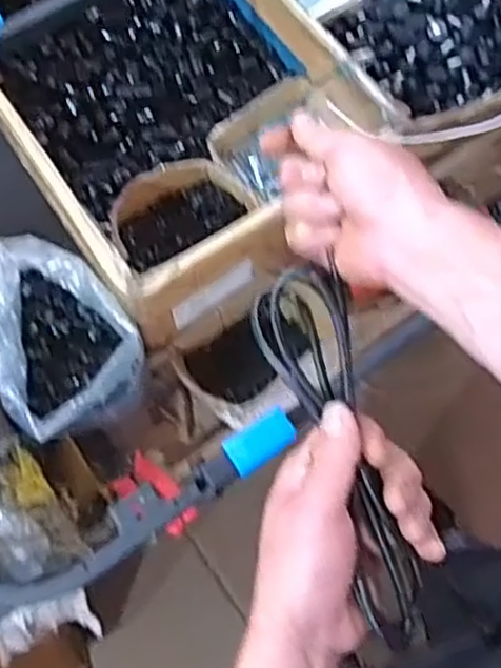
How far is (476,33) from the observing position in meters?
0.910

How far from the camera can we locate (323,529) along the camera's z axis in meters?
0.463

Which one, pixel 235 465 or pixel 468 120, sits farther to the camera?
pixel 468 120

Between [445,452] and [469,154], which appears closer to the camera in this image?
[469,154]

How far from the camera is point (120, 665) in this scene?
1343mm

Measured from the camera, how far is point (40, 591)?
60.0cm

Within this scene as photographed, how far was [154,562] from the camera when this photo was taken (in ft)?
4.466

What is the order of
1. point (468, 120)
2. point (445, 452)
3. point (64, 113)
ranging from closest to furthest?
1. point (468, 120)
2. point (64, 113)
3. point (445, 452)

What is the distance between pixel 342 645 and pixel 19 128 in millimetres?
550

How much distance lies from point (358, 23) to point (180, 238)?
366 millimetres

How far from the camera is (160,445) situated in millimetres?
891

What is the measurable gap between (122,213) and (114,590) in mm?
772

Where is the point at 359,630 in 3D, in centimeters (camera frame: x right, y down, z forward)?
(6.3, 17.0, 47.8)

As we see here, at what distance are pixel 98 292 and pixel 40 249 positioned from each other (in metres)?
0.075

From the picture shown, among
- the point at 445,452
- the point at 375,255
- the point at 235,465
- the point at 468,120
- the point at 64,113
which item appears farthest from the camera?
the point at 445,452

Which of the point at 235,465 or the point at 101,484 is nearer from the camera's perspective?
the point at 235,465

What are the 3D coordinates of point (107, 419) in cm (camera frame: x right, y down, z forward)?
(-14.3, 8.2, 76.7)

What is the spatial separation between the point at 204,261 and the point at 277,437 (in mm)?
198

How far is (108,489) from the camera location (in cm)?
83.4

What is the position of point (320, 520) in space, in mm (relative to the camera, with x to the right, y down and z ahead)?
(40, 106, 463)

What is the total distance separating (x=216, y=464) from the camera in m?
0.588

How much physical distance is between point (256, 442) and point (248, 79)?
0.497 metres

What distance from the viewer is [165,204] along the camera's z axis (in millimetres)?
878
